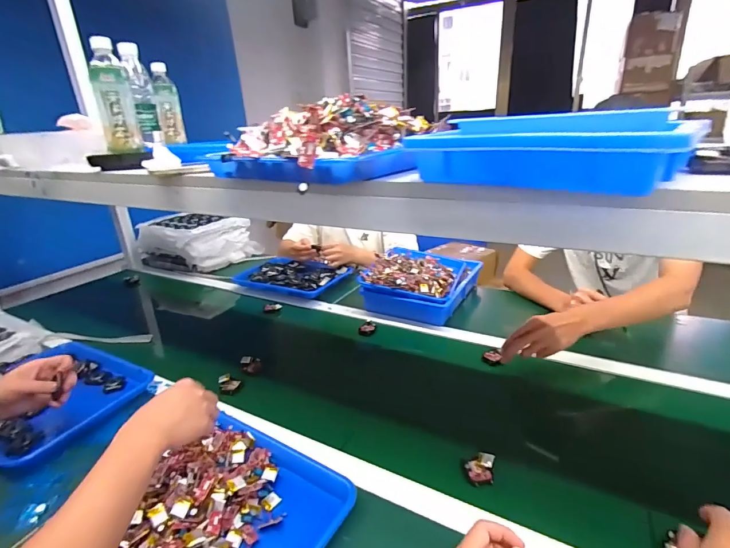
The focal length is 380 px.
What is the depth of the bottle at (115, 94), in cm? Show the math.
Endpoints: (98, 35), (127, 152)
Actual size ≈ 22.8 cm
Size in the image = √((127 - 98)² + (152 - 35)²) = 121 px
Distance = focal length × actual size / size in the image = 380 × 22.8 / 121 = 71.6 cm
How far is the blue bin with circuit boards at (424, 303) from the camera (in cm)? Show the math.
Endpoints: (359, 277), (467, 296)
Actual size ≈ 31.7 cm
Size in the image = √((467 - 359)² + (296 - 277)²) = 110 px
Distance = focal length × actual size / size in the image = 380 × 31.7 / 110 = 109.5 cm
